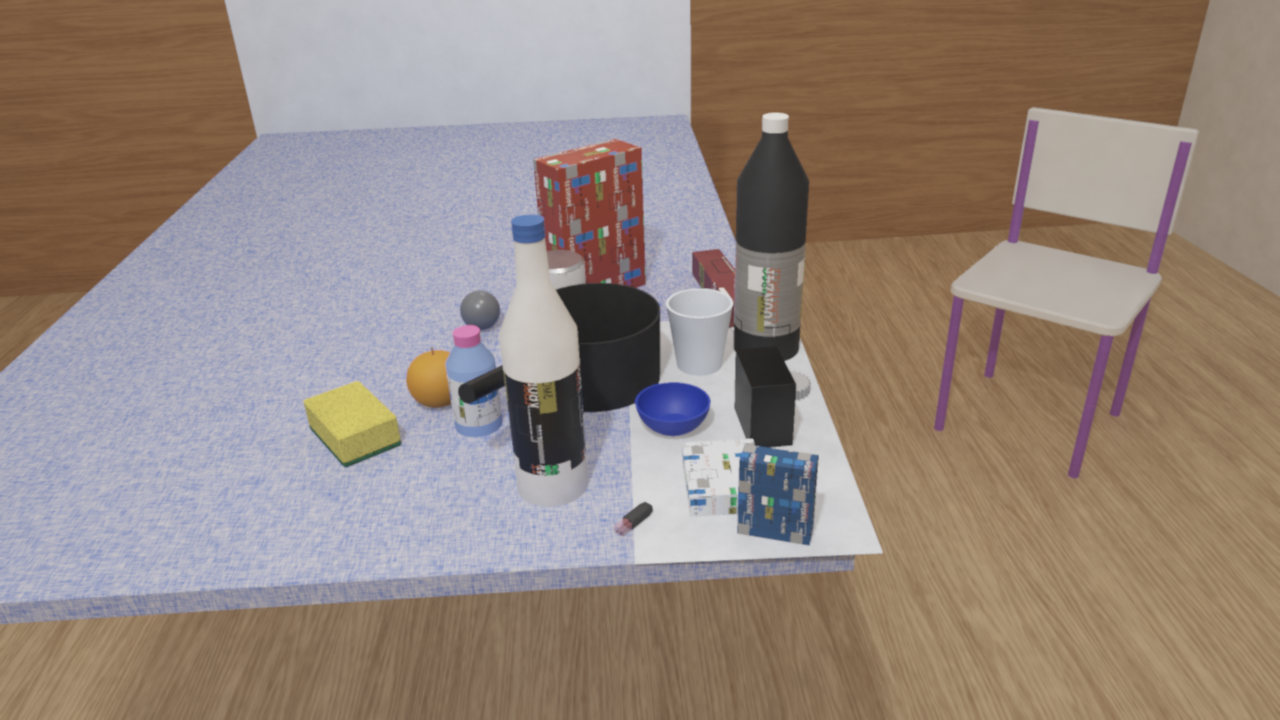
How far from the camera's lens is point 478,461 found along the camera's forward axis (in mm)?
1034

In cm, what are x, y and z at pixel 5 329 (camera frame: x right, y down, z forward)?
(-238.9, -11.5, 347.6)

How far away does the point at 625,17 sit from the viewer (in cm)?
218.6

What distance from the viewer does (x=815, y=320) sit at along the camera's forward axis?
10.927 feet

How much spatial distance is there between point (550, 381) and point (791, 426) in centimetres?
29.5

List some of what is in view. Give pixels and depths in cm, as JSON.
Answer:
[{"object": "plug", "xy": [633, 518], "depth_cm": 91.9}, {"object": "ball", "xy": [480, 309], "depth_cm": 127.8}]

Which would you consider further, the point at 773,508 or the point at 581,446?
the point at 581,446

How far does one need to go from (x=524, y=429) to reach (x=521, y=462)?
0.148 feet

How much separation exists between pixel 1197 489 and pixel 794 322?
180.7cm

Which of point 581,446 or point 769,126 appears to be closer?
point 581,446

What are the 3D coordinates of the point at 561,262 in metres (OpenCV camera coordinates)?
(-0.105, -0.131, 1.239)

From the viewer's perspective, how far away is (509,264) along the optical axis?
1.516 m

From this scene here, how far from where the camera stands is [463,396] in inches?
37.10

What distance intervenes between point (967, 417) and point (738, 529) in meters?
2.042

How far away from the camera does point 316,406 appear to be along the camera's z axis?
42.11 inches

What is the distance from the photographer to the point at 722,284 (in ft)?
4.359

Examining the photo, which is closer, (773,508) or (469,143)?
(773,508)

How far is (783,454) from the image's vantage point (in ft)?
2.863
